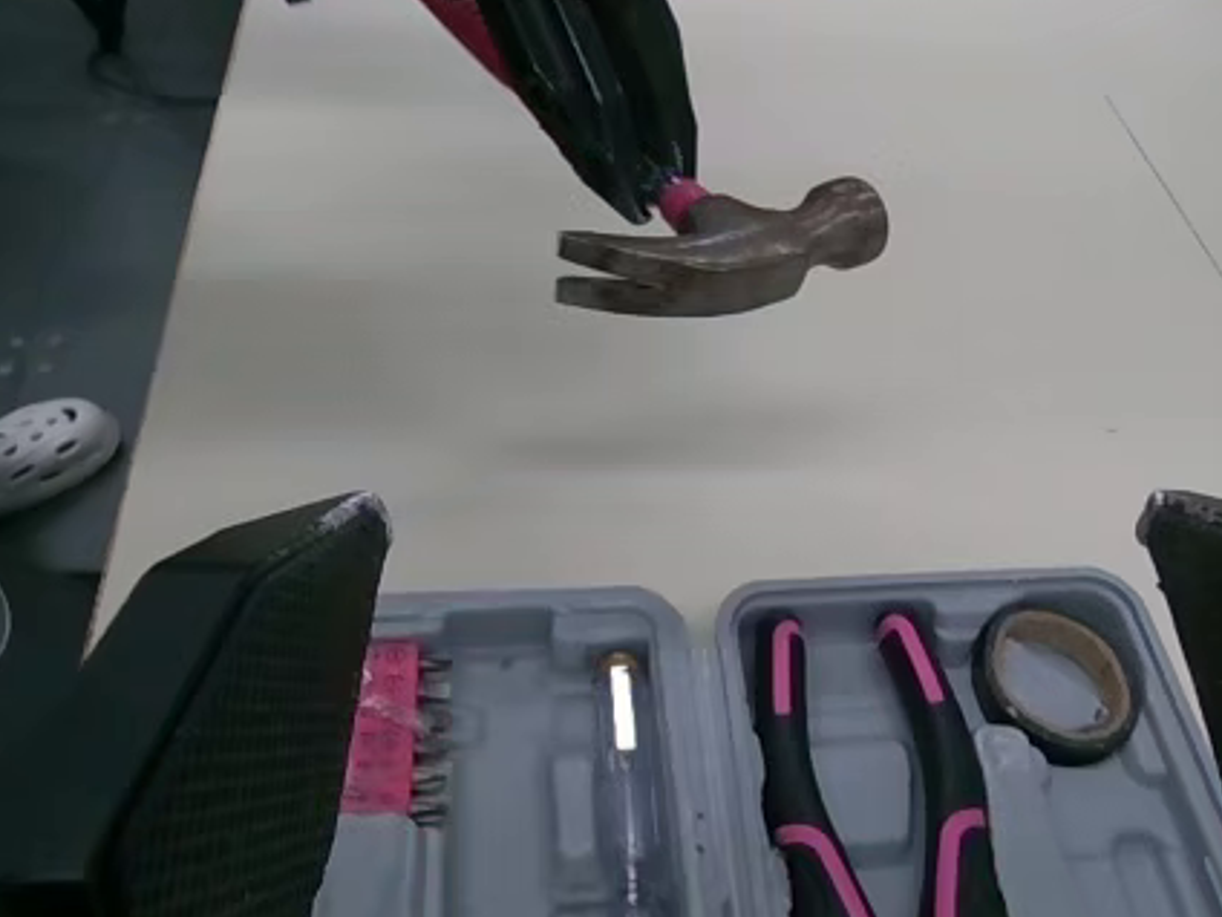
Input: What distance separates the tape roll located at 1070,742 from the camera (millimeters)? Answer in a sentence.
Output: Measured from the camera, the tape roll located at 1070,742 is 282 mm away.
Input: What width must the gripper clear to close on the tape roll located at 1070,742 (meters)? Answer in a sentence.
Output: The width of the tape roll located at 1070,742 is 0.043 m.
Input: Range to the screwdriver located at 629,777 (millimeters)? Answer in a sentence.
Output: The screwdriver located at 629,777 lies at roughly 268 mm from the camera.
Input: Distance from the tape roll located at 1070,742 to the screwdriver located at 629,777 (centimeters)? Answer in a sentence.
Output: The vector from the screwdriver located at 629,777 to the tape roll located at 1070,742 has a length of 11.0 cm.
